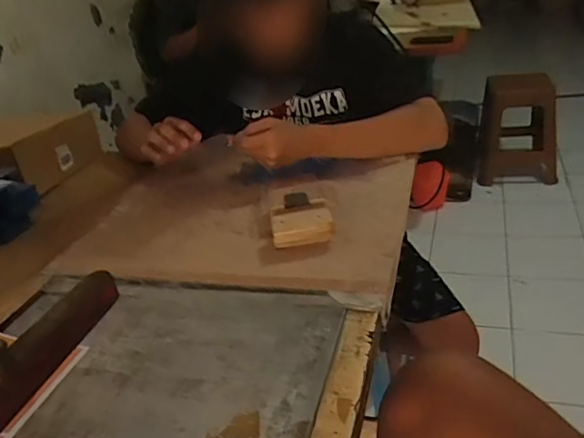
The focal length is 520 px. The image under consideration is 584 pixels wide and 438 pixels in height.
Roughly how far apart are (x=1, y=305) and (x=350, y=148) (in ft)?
1.898

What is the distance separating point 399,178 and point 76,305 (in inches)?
21.35

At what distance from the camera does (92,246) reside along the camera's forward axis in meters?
0.763

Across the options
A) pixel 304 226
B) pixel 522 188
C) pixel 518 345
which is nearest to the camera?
pixel 304 226

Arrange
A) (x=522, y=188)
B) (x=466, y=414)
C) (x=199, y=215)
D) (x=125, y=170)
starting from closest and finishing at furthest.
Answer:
(x=466, y=414), (x=199, y=215), (x=125, y=170), (x=522, y=188)

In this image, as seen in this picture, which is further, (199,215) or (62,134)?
(62,134)

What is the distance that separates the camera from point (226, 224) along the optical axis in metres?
0.766

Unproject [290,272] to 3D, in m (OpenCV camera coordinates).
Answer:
(-0.002, 0.066, 0.643)

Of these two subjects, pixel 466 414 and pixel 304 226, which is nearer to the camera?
pixel 466 414

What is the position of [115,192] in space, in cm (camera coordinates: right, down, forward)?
(-31.0, -4.6, 92.5)

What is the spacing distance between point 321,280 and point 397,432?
0.183 metres

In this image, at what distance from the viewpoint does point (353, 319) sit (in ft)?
1.833

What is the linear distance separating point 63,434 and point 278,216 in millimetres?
351

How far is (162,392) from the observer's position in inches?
19.98

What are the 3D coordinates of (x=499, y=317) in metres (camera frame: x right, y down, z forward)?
(0.755, 0.357, 1.885)

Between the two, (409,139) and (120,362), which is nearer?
(120,362)

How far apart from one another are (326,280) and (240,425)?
207mm

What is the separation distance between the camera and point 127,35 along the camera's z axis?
2.660m

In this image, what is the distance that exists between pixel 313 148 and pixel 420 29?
1.715 metres

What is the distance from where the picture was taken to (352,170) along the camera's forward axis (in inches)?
35.53

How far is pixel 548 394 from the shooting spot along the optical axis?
170.5 centimetres

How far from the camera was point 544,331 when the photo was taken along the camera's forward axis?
5.813 ft

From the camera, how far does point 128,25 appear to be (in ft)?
8.571
